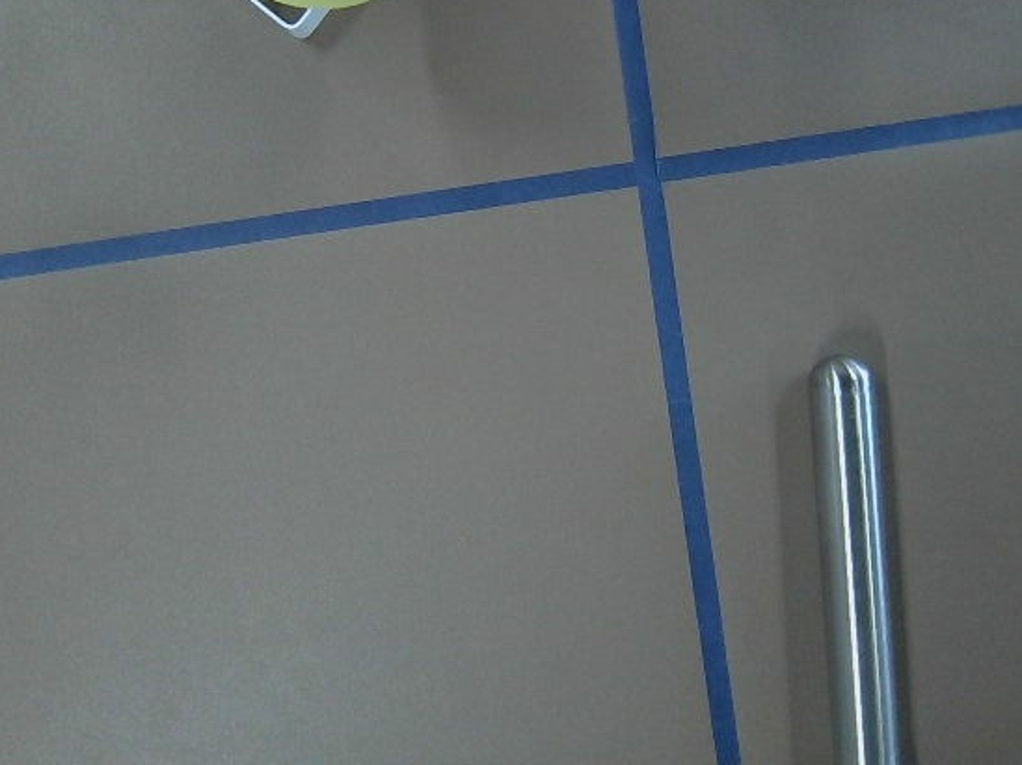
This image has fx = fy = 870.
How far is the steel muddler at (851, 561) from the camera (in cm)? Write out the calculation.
Real size: about 2.7 cm
Endpoints: (825, 564), (890, 559)
Size in pixels = sqrt((890 - 825)^2 + (564 - 559)^2) = 65 px
Distance from the camera = focal length * real size / size in pixels = 870 * 2.7 / 65 = 36.1 cm
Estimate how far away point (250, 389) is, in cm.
35.4
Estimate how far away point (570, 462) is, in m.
0.354
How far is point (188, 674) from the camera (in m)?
0.362
